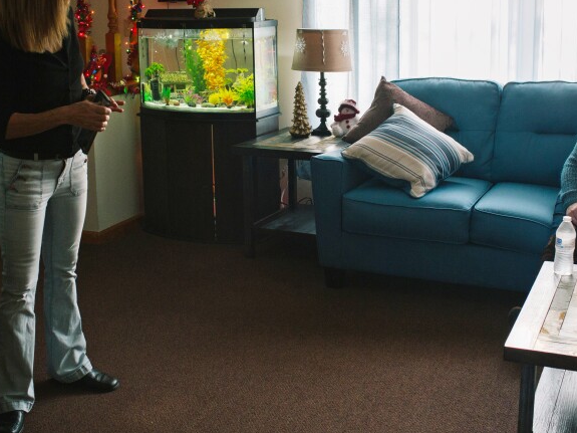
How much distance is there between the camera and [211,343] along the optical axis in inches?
132

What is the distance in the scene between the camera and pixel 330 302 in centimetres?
378

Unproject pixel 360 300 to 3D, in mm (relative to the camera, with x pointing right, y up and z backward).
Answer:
(333, -387, -3795)

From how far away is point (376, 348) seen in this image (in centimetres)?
329

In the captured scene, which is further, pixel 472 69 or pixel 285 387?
pixel 472 69

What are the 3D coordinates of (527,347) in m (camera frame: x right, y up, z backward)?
(0.64, -0.35, -2.19)

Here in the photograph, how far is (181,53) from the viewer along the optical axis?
4.61 m

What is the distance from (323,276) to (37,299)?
1365 mm

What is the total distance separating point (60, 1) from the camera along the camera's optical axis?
97.4 inches

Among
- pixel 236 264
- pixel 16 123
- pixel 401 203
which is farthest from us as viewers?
pixel 236 264

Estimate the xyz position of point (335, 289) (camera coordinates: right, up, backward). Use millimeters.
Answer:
(227, -350, -3956)

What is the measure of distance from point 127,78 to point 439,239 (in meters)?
2.33

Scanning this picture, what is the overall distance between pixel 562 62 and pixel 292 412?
8.15 feet

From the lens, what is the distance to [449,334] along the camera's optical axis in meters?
3.41

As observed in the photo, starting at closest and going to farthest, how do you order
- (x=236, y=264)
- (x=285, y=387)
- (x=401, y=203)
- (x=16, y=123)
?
(x=16, y=123), (x=285, y=387), (x=401, y=203), (x=236, y=264)

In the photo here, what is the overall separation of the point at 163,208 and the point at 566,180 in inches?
92.4

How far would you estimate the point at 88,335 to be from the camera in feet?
11.4

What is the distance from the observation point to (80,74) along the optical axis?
270 cm

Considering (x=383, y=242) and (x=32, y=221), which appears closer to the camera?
(x=32, y=221)

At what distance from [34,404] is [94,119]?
3.39 feet

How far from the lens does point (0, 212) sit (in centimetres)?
256

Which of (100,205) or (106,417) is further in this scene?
(100,205)

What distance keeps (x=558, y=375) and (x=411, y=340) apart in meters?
0.75
